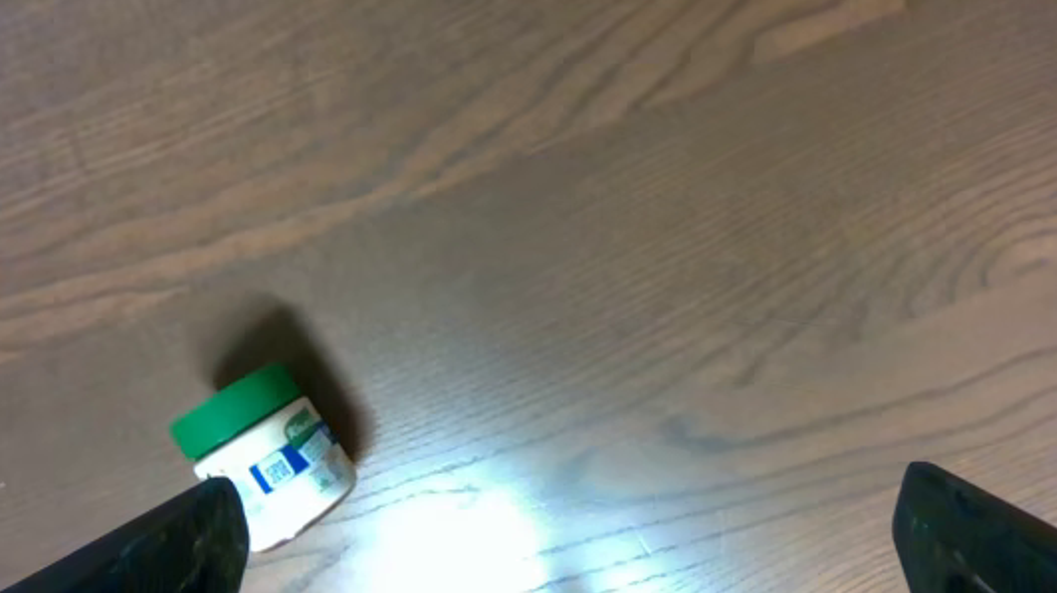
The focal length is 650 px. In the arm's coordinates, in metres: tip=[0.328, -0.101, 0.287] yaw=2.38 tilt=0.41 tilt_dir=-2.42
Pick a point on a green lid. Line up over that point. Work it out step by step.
Green lid: at (259, 393)
Where the gripper would land: (540, 339)
Offset right in the image: about -0.148 m
Offset up in the image: about -0.024 m
Image right, in the arm's axes = (cos(yaw), sin(yaw)) = (cos(2.38), sin(2.38)) = (-0.724, 0.690)
Image up, in the arm's axes = (-sin(yaw), cos(yaw)) = (-0.690, -0.724)
Move = offset right * image right + offset up * image up = -0.148 * (-0.724, 0.690) + (-0.024) * (-0.690, -0.724) = (0.124, -0.085) m
Target = tip + move = (0.328, -0.101) + (0.124, -0.085) = (0.452, -0.186) m
Distance to move = sqrt(0.124^2 + (-0.085)^2) = 0.150 m
Already lined up (within 0.02 m)? 0.150 >= 0.02, so no
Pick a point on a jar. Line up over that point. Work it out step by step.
Jar: at (255, 440)
Where the gripper would land: (540, 339)
Offset right in the image: about -0.144 m
Offset up in the image: about -0.045 m
Image right, in the arm's axes = (cos(yaw), sin(yaw)) = (cos(2.38), sin(2.38)) = (-0.724, 0.690)
Image up, in the arm's axes = (-sin(yaw), cos(yaw)) = (-0.690, -0.724)
Move = offset right * image right + offset up * image up = -0.144 * (-0.724, 0.690) + (-0.045) * (-0.690, -0.724) = (0.135, -0.067) m
Target = tip + move = (0.328, -0.101) + (0.135, -0.067) = (0.463, -0.168) m
Distance to move = sqrt(0.135^2 + (-0.067)^2) = 0.151 m
Already lined up (within 0.02 m)? 0.151 >= 0.02, so no
